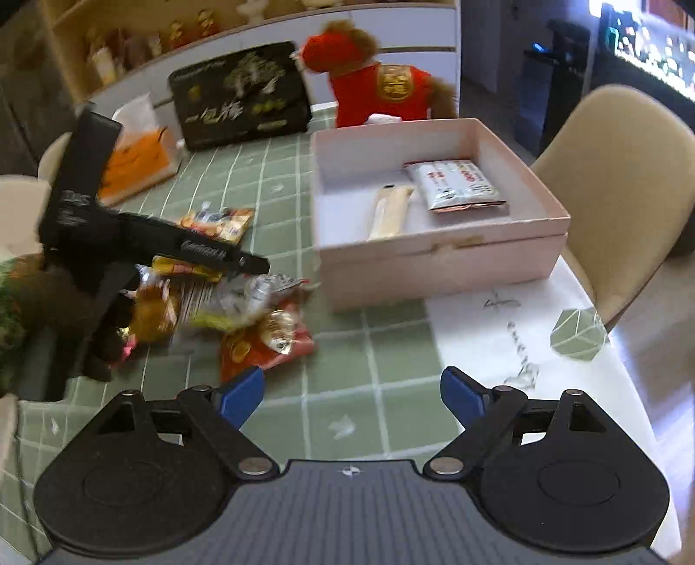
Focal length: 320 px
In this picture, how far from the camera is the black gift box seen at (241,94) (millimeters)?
428 millimeters

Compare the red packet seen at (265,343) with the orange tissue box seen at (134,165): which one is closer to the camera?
The red packet

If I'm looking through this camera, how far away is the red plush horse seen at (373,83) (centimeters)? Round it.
38 centimeters

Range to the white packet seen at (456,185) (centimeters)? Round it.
31 centimeters

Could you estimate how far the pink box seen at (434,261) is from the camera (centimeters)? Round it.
22 centimeters

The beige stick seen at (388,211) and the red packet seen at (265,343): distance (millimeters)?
169 millimeters

